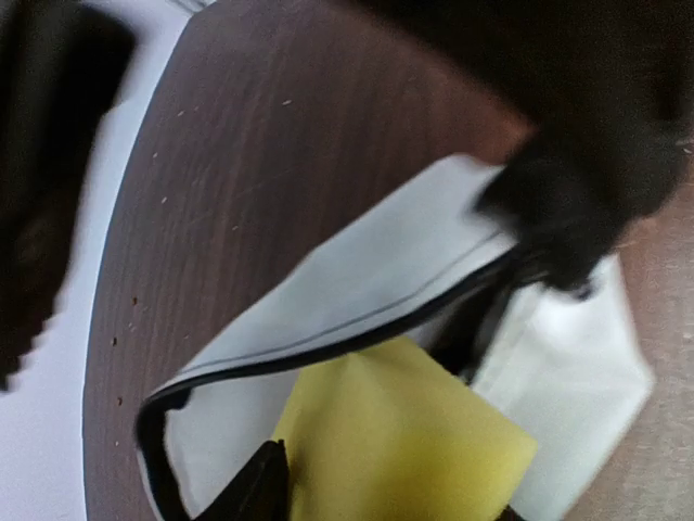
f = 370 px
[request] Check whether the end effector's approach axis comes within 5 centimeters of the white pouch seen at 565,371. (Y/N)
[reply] N.
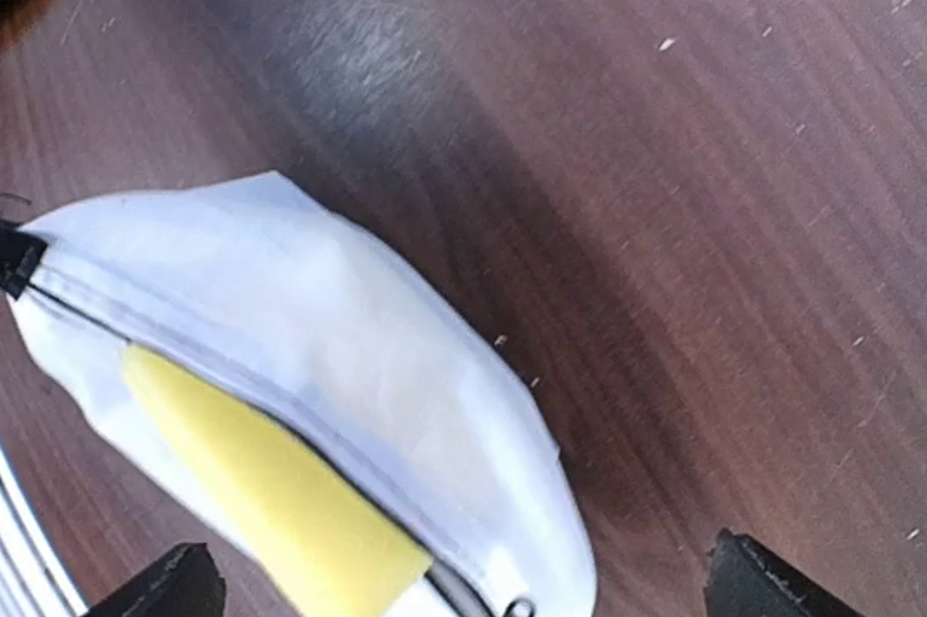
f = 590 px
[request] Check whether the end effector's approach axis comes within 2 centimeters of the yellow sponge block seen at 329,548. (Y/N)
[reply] N.
